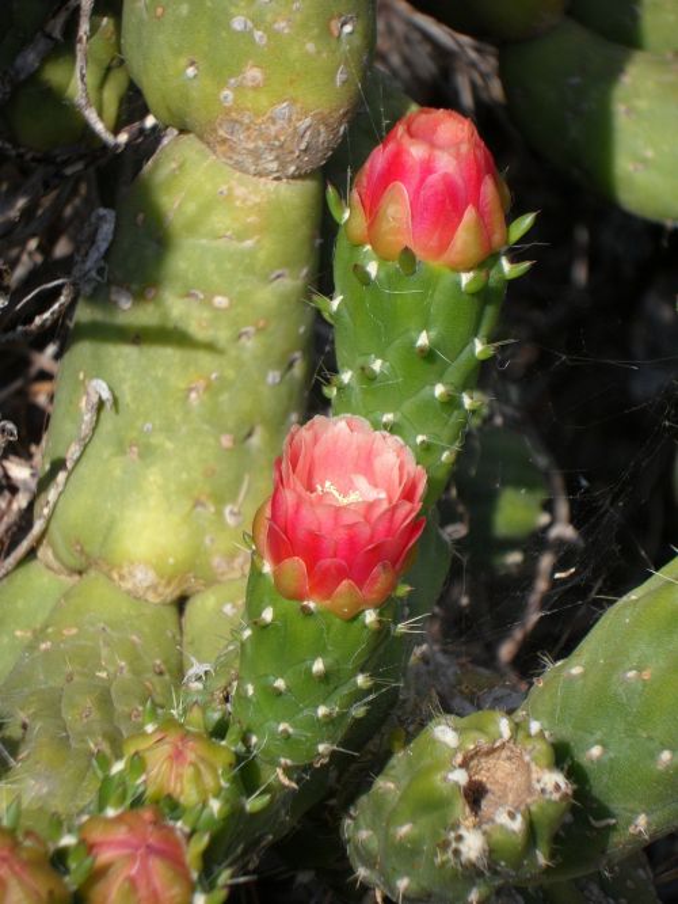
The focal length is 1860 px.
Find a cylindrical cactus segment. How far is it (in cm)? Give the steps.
Pixel: (186, 372)
Edge pixels: (133, 592), (231, 168)
Span in pixels = sqrt((231 - 133)**2 + (592 - 168)**2) = 435 px
True span ~ 11.4 cm
Distance from the camera = focal length * true span / span in pixels = 1860 * 11.4 / 435 = 48.7 cm
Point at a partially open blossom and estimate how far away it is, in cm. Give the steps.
Pixel: (341, 513)
Edge pixels: (324, 606), (360, 418)
Span in pixels = sqrt((360 - 324)**2 + (606 - 418)**2) = 191 px
True span ~ 3.8 cm
Distance from the camera = focal length * true span / span in pixels = 1860 * 3.8 / 191 = 37.0 cm
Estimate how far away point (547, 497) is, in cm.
61.1
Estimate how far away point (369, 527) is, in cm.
36.2
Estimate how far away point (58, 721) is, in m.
0.45
